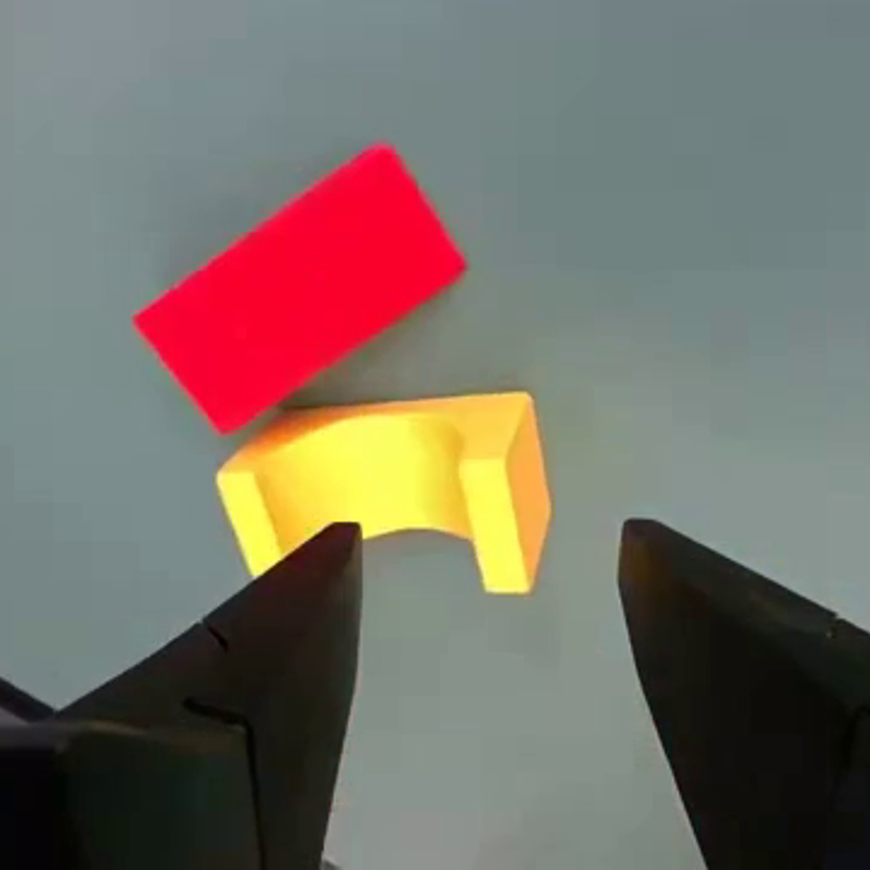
Operator: To bring the yellow arch block at pixel (390, 484) over to the red block at pixel (300, 286), does the robot need to move it down or up in the image?
Robot: up
Operator: Horizontally in the frame, is the hand to the right or left of the yellow arch block at pixel (390, 484)?
Robot: right
Operator: Should the gripper move right or left so that it ends up farther from the red block at pixel (300, 286)?
Robot: right
Operator: Would the fingertips undershoot the red block at pixel (300, 286) if the gripper advanced 31 mm?
Robot: yes
Operator: Determine whether a 21 mm forward translation of the gripper leaves the fingertips short of the point level with the yellow arch block at pixel (390, 484).
Robot: yes
